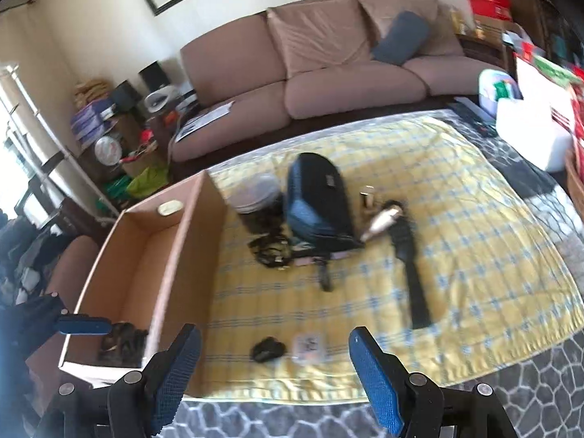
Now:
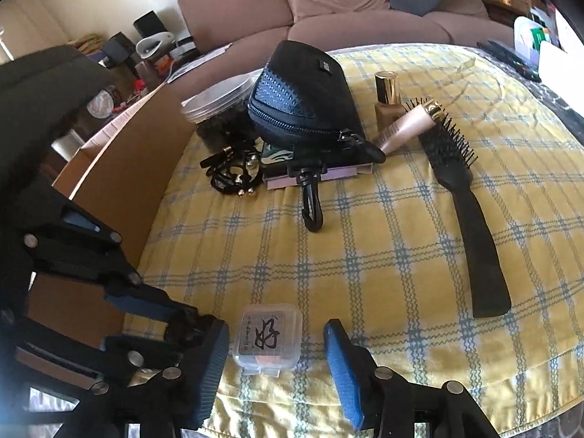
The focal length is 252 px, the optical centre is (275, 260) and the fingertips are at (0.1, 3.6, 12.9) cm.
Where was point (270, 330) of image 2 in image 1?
[312, 343]
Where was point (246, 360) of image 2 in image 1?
[299, 359]
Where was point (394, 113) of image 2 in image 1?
[371, 213]
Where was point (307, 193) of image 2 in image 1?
[321, 270]
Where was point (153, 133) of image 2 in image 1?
[206, 218]
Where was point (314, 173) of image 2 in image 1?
[325, 259]
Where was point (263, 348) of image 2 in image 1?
[309, 350]
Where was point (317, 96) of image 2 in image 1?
[328, 215]
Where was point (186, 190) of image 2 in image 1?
[236, 261]
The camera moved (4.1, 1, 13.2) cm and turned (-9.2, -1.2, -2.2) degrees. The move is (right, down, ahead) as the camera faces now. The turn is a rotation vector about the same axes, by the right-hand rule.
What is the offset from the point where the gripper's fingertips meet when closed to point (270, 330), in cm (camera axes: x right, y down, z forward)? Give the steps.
In image 1: (312, 343)
Lens distortion: small
Without the rotation = (312, 343) rotated by (9.2, 1.2, 2.2) degrees = (314, 302)
Parallax in x = 314 - 270 = 44 px
Pixels from centre = 314 - 275 = 39 px
Depth = (focal length * move right - pixels from centre * move ahead) / parallax = (252 * 4.1 - 39 * 13.2) / 44 = (1033.2 - 514.8) / 44 = 518.4 / 44 = 11.8 cm
Right of the camera ~ -0.2 cm
Down from the camera ~ 3.4 cm
Offset = (right, down, depth) - fingertips = (-0.2, 3.4, 11.8) - (0.1, 3.6, 12.9) = (-0.3, -0.2, -1.1) cm
Between the fingers? yes
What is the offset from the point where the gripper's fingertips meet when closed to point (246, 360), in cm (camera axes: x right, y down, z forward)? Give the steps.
In image 1: (299, 359)
Lens distortion: too large to triangulate
Estimated depth ~ 11.1 cm
Right of the camera ~ -1.3 cm
Down from the camera ~ 4.7 cm
Offset = (right, down, depth) - fingertips = (-1.3, 4.7, 11.1) - (0.1, 3.6, 12.9) = (-1.4, 1.1, -1.8) cm
Between the fingers? yes
